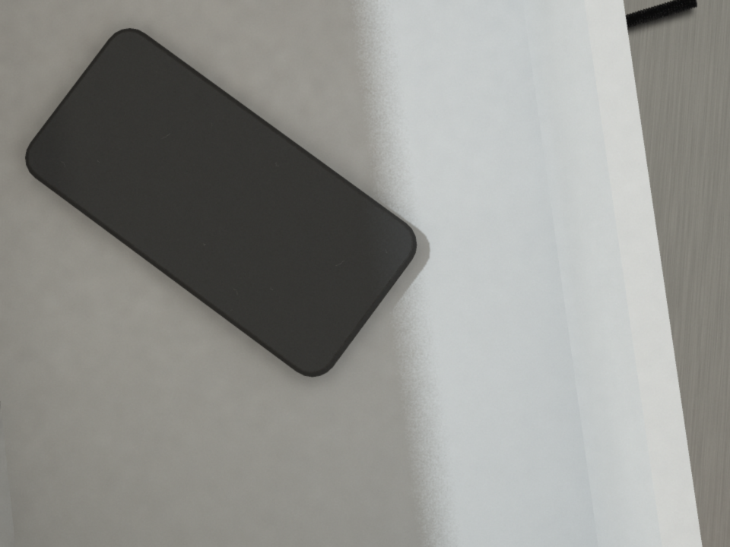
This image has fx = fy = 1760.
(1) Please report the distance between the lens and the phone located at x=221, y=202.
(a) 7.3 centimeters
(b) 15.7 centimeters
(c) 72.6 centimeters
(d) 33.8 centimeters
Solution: c
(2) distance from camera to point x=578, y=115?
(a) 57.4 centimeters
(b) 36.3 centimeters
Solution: a
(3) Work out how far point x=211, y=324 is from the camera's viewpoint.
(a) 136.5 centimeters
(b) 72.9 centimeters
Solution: b
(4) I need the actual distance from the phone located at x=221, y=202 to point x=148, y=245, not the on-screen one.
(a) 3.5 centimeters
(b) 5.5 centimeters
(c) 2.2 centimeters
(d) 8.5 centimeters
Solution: a
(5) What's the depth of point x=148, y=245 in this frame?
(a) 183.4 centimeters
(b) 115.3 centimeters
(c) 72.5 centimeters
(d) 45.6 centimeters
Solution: c
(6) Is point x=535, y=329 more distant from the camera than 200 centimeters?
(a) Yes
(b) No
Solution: b
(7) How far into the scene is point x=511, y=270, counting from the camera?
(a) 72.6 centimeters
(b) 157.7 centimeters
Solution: a
